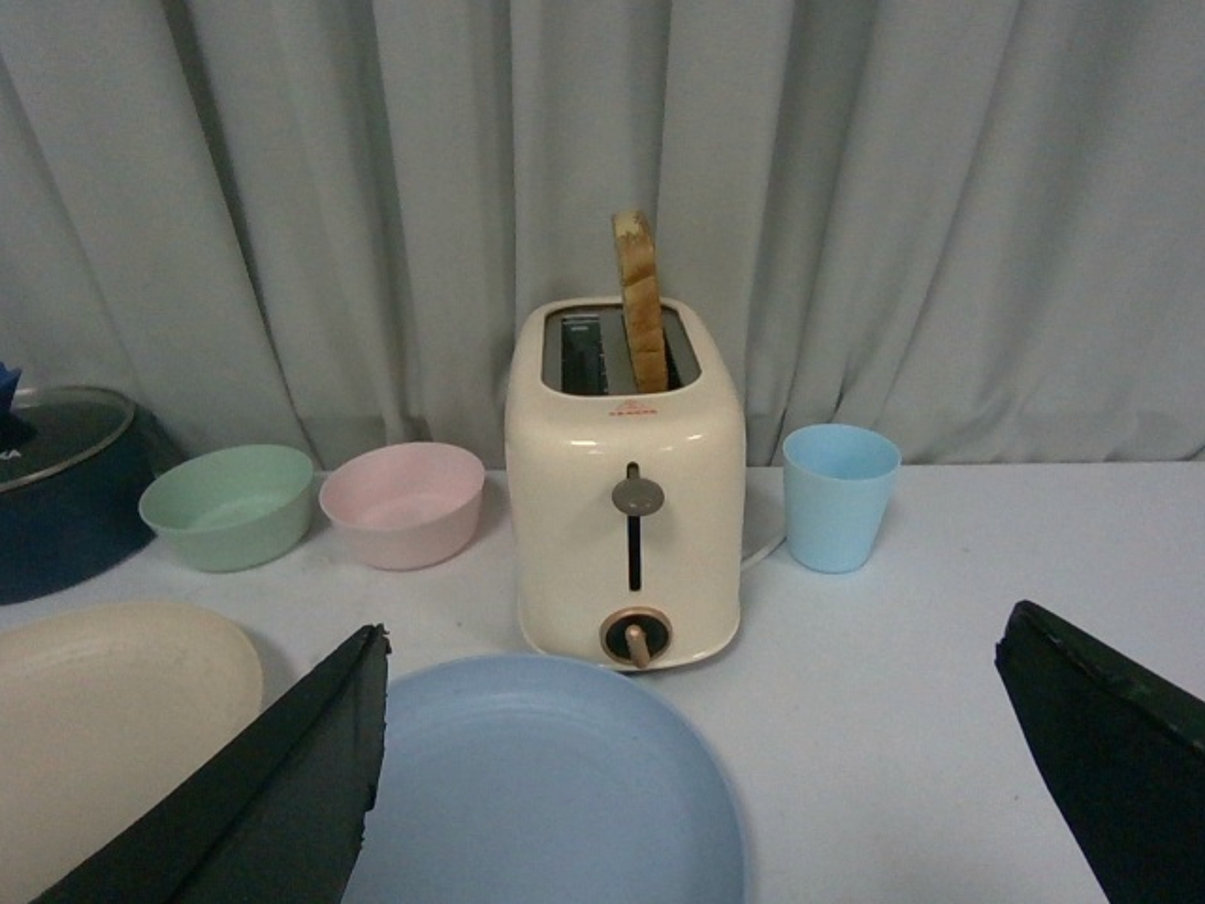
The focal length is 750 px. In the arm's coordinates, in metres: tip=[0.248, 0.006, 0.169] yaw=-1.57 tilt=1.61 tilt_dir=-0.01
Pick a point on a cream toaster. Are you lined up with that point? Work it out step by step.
Cream toaster: pixel (631, 507)
Spot straight below the gripper: below the picture
Gap right in the picture ≈ 0.002 m
Gap up in the picture ≈ 0.217 m
Picture right, in the arm's axes = (cos(yaw), sin(yaw)) = (cos(-1.57), sin(-1.57)) = (0.001, -1.000)
Picture up, in the arm's axes = (-sin(yaw), cos(yaw)) = (1.000, 0.001)
Move = gap right × picture right + gap up × picture up = 0.002 × (0.001, -1.000) + 0.217 × (1.000, 0.001) = (0.217, -0.002) m
Goal = tip + move = (0.248, 0.006) + (0.217, -0.002) = (0.465, 0.004) m
Distance to move = √(0.217² + (-0.002)²) = 0.217 m
Lined up (within 0.02 m)? 0.217 ≥ 0.02, so no
